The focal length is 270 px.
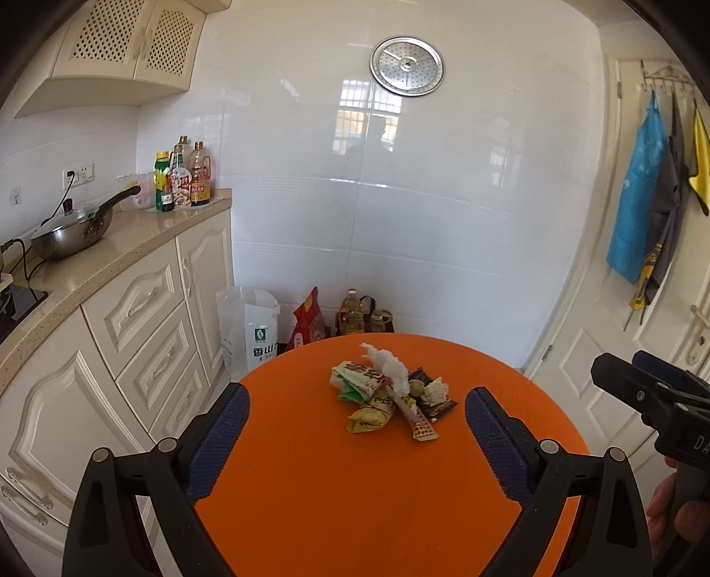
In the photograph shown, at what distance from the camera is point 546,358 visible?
1.351 metres

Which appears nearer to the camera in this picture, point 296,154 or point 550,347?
point 296,154

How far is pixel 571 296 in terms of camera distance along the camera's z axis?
1.203 meters

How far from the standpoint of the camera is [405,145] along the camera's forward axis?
963mm

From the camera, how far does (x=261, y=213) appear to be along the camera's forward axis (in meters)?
1.084

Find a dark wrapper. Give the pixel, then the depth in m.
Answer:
(440, 407), 0.386 m

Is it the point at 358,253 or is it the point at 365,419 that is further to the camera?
the point at 358,253

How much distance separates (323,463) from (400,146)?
106.7cm

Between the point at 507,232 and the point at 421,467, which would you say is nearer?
the point at 421,467

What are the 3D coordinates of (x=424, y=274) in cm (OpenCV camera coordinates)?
(32.7, -10.6, 123.3)

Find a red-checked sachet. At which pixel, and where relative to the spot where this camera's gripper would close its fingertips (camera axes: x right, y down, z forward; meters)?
(422, 427), offset (0.098, 0.146, 0.221)

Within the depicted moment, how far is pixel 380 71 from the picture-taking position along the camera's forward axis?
32.17 inches

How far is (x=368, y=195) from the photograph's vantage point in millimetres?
1063

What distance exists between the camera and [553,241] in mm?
1137

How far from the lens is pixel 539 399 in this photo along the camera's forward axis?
1.381 feet

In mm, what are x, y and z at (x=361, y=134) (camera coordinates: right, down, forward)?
(34, -635, 945)

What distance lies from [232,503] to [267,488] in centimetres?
4.7

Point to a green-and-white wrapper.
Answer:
[356,382]

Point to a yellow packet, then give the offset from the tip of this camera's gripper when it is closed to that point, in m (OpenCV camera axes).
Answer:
(369, 418), offset (0.022, 0.127, 0.218)

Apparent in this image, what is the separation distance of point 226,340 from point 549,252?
1.626 m
